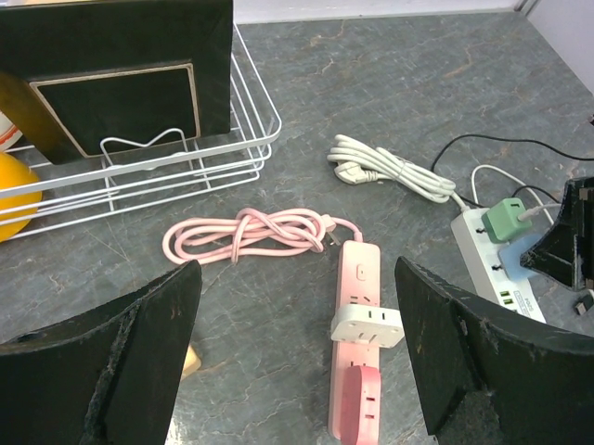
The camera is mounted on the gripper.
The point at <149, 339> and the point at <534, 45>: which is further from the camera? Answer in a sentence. Ranking the point at <149, 339> and the point at <534, 45> by depth, the farther comes out as the point at <534, 45>.
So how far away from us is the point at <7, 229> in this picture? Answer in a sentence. The camera sees the point at <7, 229> at a depth of 0.360 metres.
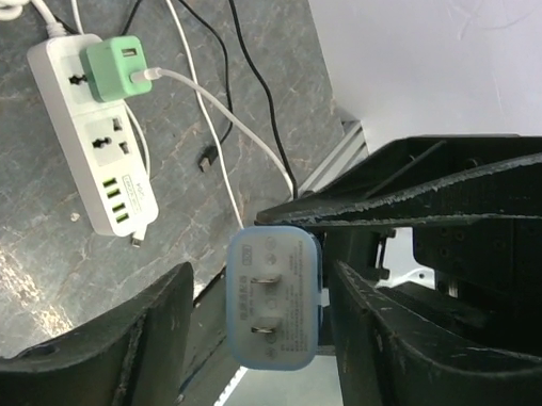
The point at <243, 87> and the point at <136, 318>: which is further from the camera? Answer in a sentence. Ranking the point at <243, 87> and the point at <136, 318> by depth, the farther comes out as the point at <243, 87>.
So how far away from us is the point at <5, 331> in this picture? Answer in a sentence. The camera sees the point at <5, 331> at a depth of 0.299 metres.
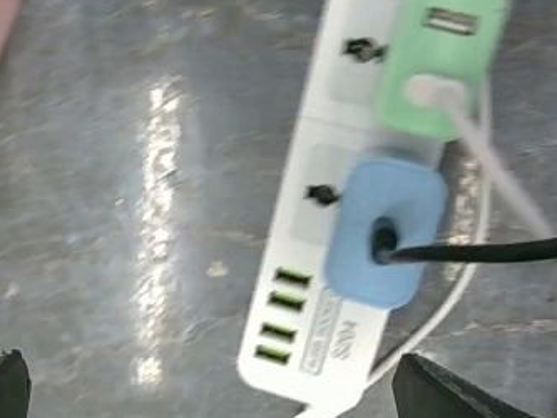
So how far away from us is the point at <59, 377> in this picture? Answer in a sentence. The camera sees the point at <59, 377> at a depth of 0.292 metres.
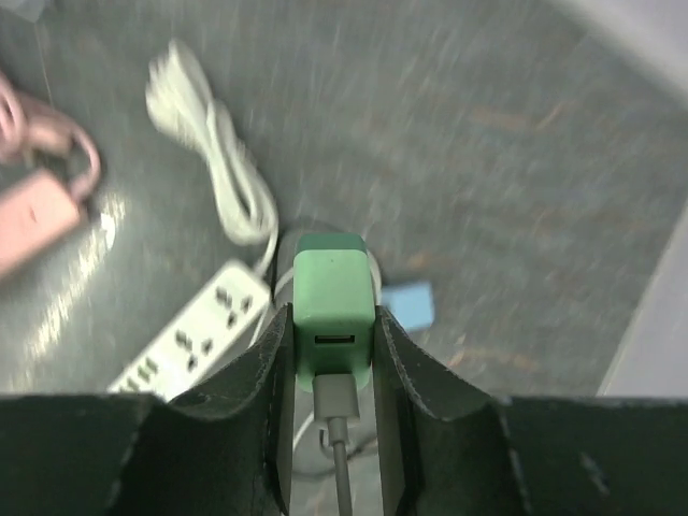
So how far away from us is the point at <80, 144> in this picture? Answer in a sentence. The camera sees the point at <80, 144> at a depth of 0.363 metres.
